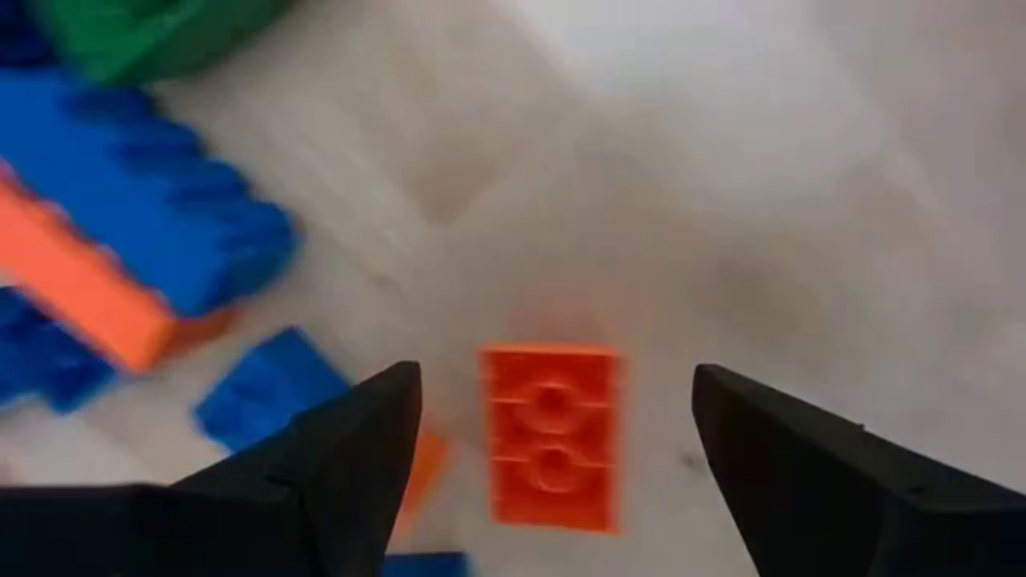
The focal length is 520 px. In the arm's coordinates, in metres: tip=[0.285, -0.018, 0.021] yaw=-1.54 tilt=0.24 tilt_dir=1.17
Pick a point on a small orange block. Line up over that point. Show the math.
Small orange block: pixel (550, 433)
Spot straight below the gripper: (572, 361)
Gap right in the image ≈ -0.005 m
Gap up in the image ≈ -0.018 m
Image right, in the arm's axes = (cos(yaw), sin(yaw)) = (cos(-1.54), sin(-1.54)) = (0.031, -1.000)
Image up, in the arm's axes = (-sin(yaw), cos(yaw)) = (1.000, 0.031)
Move = gap right × image right + gap up × image up = -0.005 × (0.031, -1.000) + (-0.018) × (1.000, 0.031) = (-0.018, 0.004) m
Target = tip + move = (0.285, -0.018) + (-0.018, 0.004) = (0.267, -0.014) m
Length of the move = √((-0.018)² + 0.004²) = 0.018 m
Lined up before the move (within 0.02 m)? 0.018 < 0.02, so yes
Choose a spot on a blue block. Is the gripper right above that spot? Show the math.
Blue block: pixel (161, 217)
Spot straight below the gripper: (572, 361)
Gap right in the image ≈ -0.093 m
Gap up in the image ≈ 0.032 m
Image right, in the arm's axes = (cos(yaw), sin(yaw)) = (cos(-1.54), sin(-1.54)) = (0.031, -1.000)
Image up, in the arm's axes = (-sin(yaw), cos(yaw)) = (1.000, 0.031)
Move = gap right × image right + gap up × image up = -0.093 × (0.031, -1.000) + 0.032 × (1.000, 0.031) = (0.029, 0.094) m
Target = tip + move = (0.285, -0.018) + (0.029, 0.094) = (0.314, 0.076) m
Length of the move = √(0.029² + 0.094²) = 0.098 m
Lined up (within 0.02 m)? 0.098 ≥ 0.02, so no
